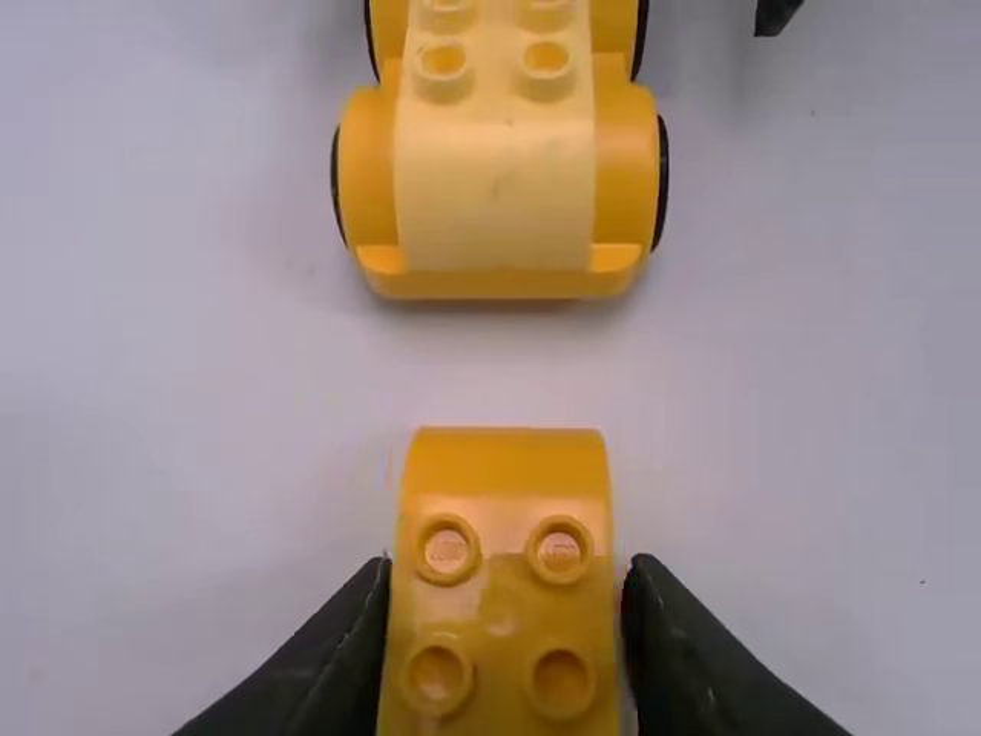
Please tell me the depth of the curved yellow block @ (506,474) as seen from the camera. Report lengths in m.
0.088

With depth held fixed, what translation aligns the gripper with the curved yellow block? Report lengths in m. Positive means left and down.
(+0.000, -0.021)

